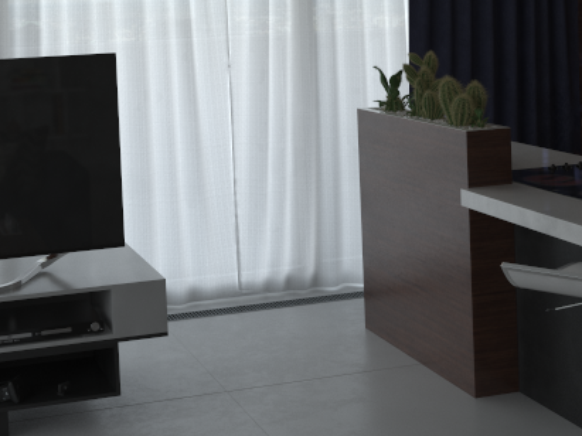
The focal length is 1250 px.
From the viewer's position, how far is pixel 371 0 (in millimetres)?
6151

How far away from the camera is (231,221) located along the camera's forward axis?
6075mm

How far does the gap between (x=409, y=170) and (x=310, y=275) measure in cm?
144

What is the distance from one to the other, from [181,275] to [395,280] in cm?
125

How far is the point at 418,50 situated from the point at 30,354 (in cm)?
274

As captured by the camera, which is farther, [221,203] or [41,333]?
[221,203]

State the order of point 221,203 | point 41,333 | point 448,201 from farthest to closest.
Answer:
1. point 221,203
2. point 448,201
3. point 41,333

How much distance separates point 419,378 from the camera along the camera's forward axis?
4869mm

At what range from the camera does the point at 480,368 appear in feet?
15.1

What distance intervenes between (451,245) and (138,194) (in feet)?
5.90

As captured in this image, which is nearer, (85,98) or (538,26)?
(85,98)

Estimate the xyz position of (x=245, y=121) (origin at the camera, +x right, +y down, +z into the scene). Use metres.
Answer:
(-0.22, -0.47, 6.05)

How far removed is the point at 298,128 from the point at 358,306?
908 millimetres

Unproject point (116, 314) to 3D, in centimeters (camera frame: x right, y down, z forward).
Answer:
(-60, 33, 438)

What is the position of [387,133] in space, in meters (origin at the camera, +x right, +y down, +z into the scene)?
(0.39, -0.35, 5.13)

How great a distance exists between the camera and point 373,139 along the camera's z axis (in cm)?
528

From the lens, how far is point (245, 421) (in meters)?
4.48

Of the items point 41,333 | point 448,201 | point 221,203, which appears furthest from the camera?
point 221,203

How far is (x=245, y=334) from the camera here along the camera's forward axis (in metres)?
5.55

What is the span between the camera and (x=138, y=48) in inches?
226

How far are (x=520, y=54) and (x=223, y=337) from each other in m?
2.21

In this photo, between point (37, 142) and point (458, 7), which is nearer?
point (37, 142)

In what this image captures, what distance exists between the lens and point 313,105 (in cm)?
610
